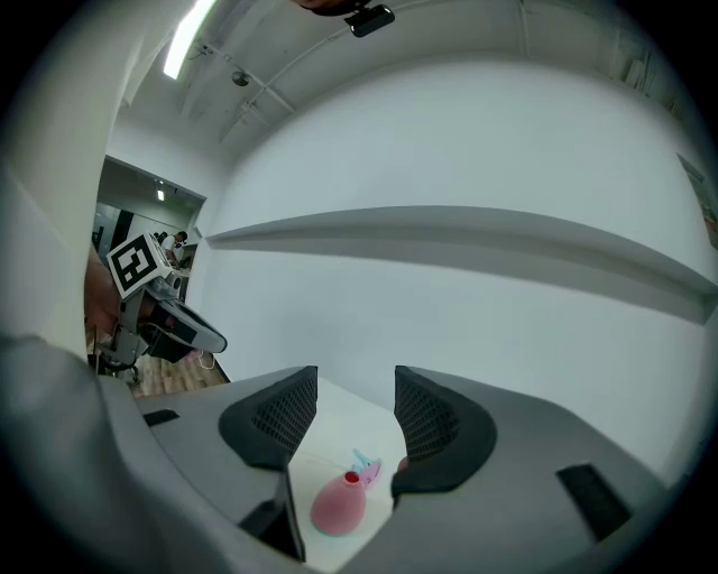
Which is nearer to us in this shot, the spot at (301, 270) or the spot at (383, 379)?
1: the spot at (301, 270) 2: the spot at (383, 379)

2

Which one's nearer, the spot at (303, 380) or the spot at (421, 216)?
1: the spot at (303, 380) 2: the spot at (421, 216)

1

Tell me which of the spot at (301, 148) and the spot at (252, 240) is more distant from the lens.
1: the spot at (301, 148) 2: the spot at (252, 240)

2

Work out how far the spot at (232, 331) is from the camera's viewpoint.
1: 88.0 cm 2: 135.3 cm

2

What is the distance between the spot at (383, 379) and the spot at (301, 270), measured point to point?
1: 71.8 cm 2: 33.3 cm 3: 15.5 cm 4: 154.7 cm

1

how far away is the spot at (421, 216) from the spot at (303, 380)
1: 320.5 cm 2: 108.8 cm 3: 186.7 cm 4: 63.4 cm

4

Now find how far the spot at (232, 331) is from the spot at (301, 148).
1: 45.5 cm 2: 23.8 cm 3: 86.8 cm 4: 165.8 cm

4

